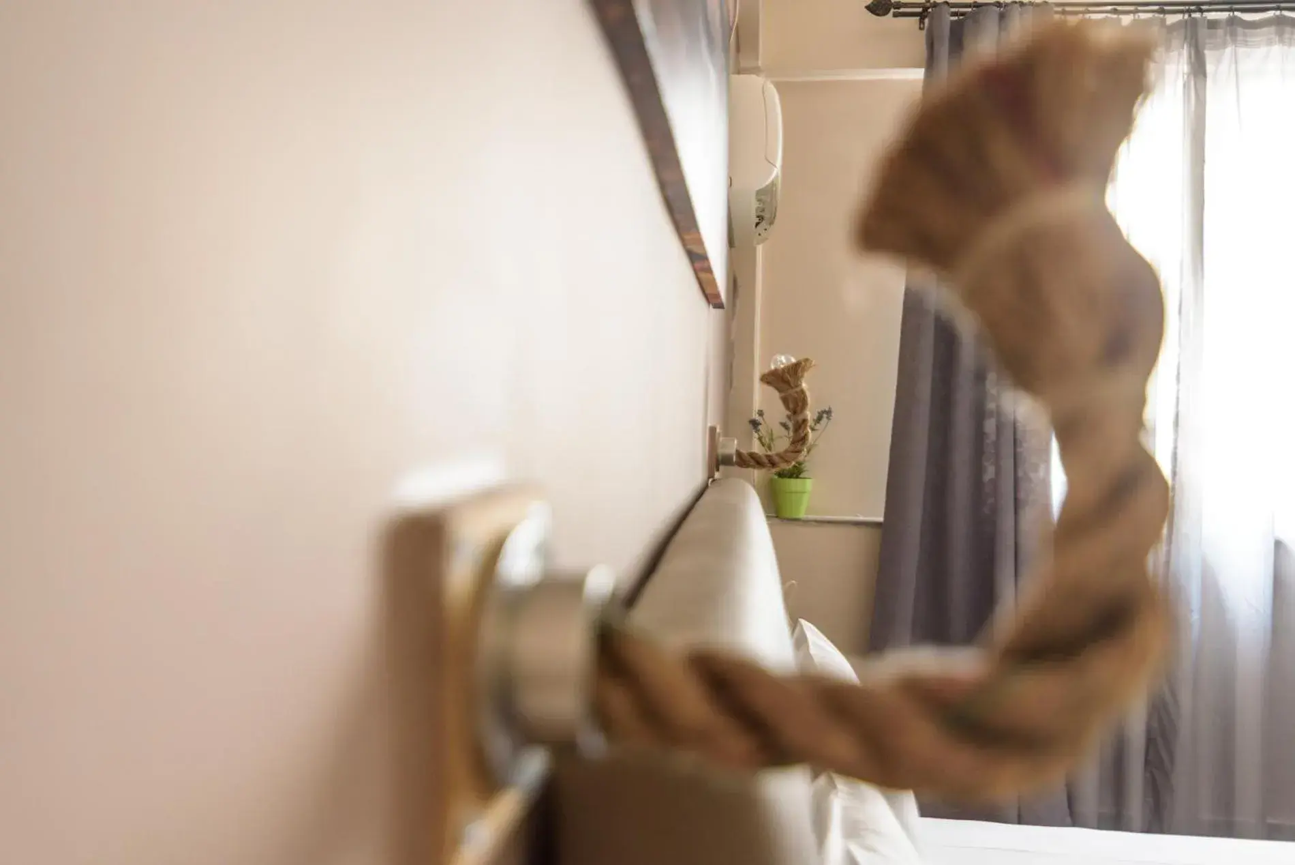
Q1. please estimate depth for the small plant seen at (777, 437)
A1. ~234.6 cm

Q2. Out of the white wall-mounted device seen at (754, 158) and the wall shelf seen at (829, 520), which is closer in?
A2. The white wall-mounted device

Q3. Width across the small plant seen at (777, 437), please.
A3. ~13.5 cm

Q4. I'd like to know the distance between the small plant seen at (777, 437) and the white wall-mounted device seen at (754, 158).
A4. ~75.1 cm

